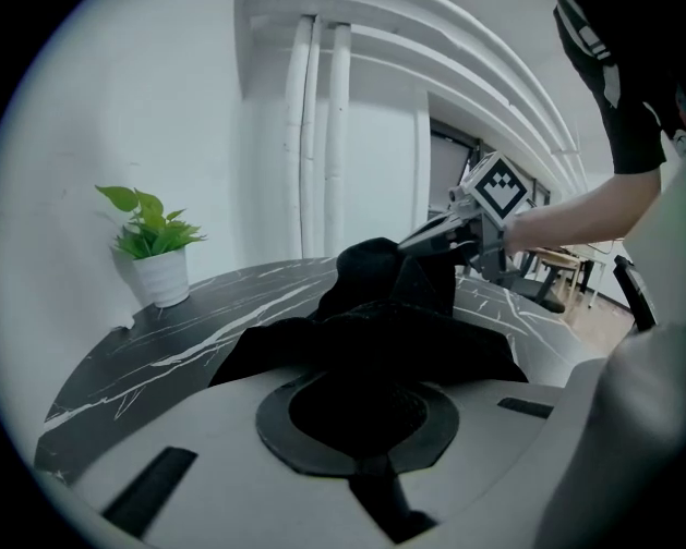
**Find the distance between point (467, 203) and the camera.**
Approximately 16.4 centimetres.

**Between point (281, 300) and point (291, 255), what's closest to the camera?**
Point (281, 300).

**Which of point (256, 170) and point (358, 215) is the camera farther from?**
Point (358, 215).

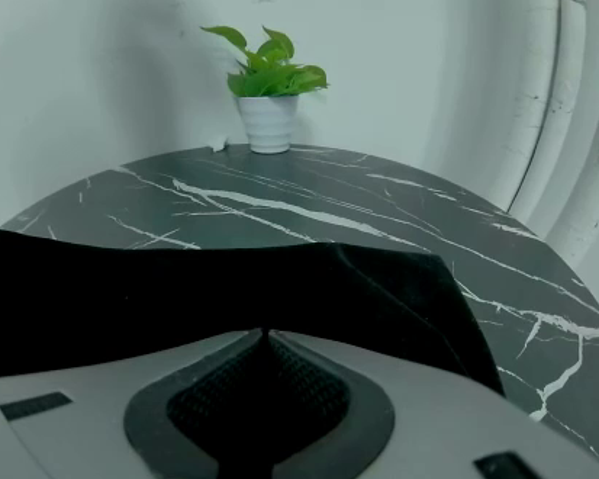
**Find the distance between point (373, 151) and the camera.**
Approximately 56.9 centimetres.

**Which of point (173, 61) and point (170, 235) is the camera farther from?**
Point (173, 61).

